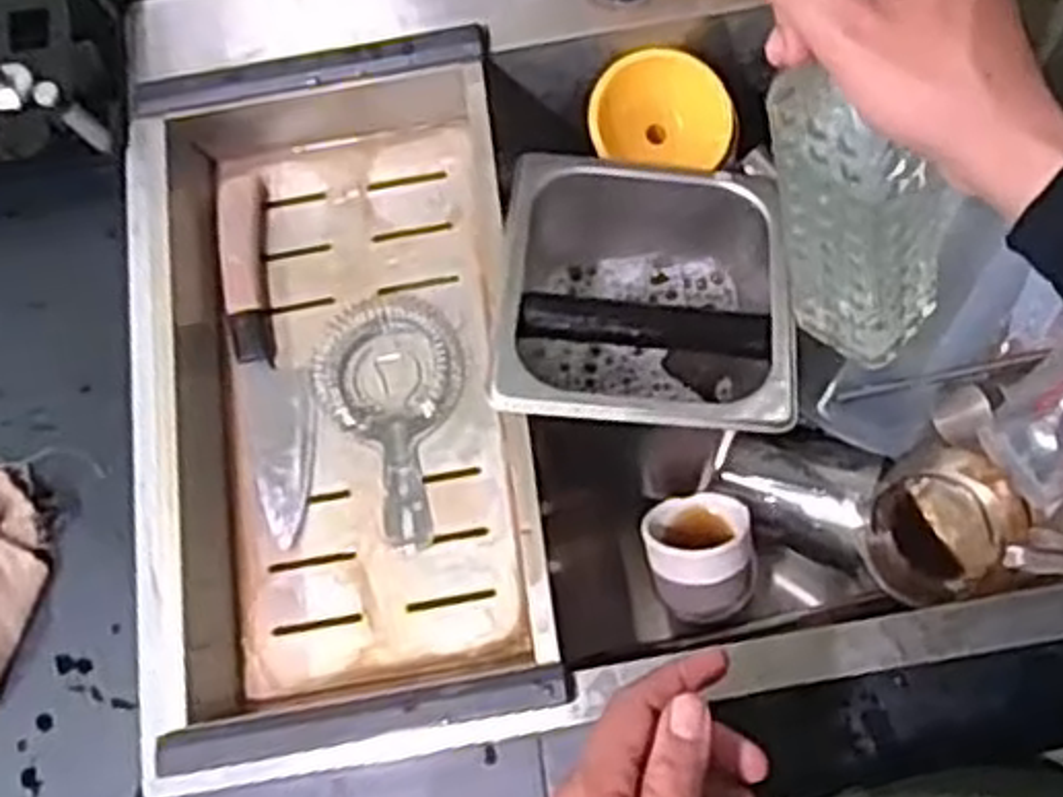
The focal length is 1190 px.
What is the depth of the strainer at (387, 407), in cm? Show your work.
Edge pixels: (331, 328), (434, 538)
Real span across the line of sight ≈ 13.3 cm
Span in the image = sqrt((434 - 331)^2 + (538 - 328)^2) = 234 px
Distance from the camera = focal length * real span / span in the image = 1190 * 13.3 / 234 = 67.6 cm
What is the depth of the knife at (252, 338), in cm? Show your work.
Edge pixels: (224, 178), (297, 544)
Real span across the line of sight ≈ 21.6 cm
Span in the image = sqrt((297 - 224)^2 + (544 - 178)^2) = 373 px
Distance from the camera = focal length * real span / span in the image = 1190 * 21.6 / 373 = 68.9 cm
